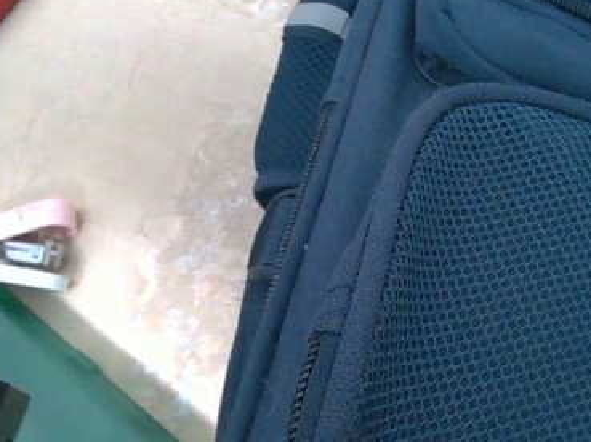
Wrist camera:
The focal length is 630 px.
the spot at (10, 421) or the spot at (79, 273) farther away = the spot at (79, 273)
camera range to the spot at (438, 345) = 12.5 cm
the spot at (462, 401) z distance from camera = 12.1 cm
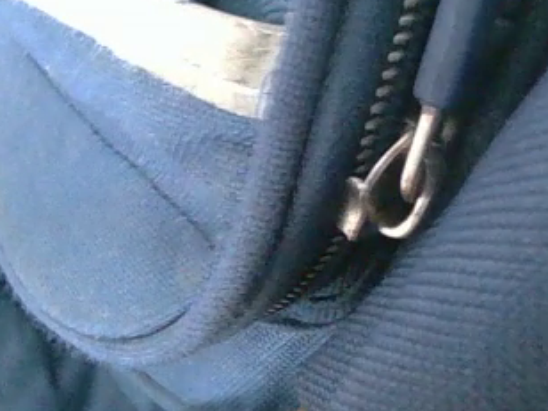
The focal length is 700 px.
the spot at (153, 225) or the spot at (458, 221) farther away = the spot at (153, 225)
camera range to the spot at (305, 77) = 6.9 cm
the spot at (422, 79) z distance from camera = 6.8 cm
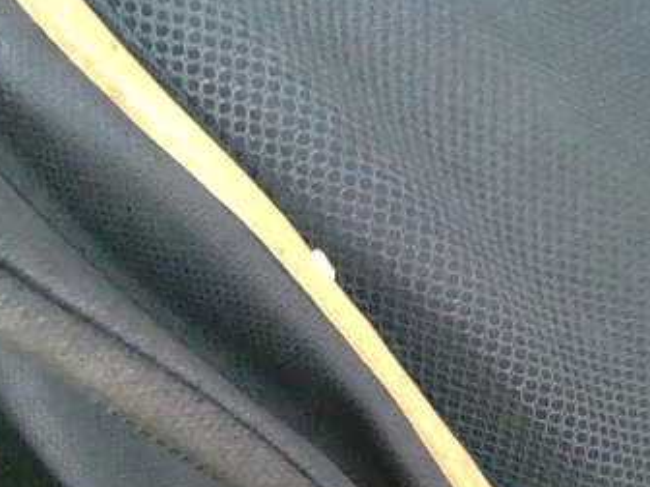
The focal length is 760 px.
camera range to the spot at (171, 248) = 9.5 cm
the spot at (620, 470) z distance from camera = 10.7 cm
